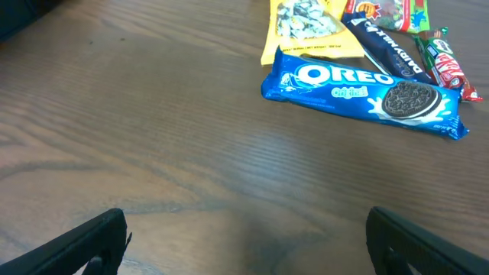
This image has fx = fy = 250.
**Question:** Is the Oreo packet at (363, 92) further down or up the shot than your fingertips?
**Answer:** Up.

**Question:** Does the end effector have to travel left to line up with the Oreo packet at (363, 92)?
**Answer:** No.

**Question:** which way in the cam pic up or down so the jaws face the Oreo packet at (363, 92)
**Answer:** up

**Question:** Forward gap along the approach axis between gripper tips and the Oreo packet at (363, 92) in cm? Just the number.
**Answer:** 15.4

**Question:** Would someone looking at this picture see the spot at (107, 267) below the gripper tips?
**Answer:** Yes.

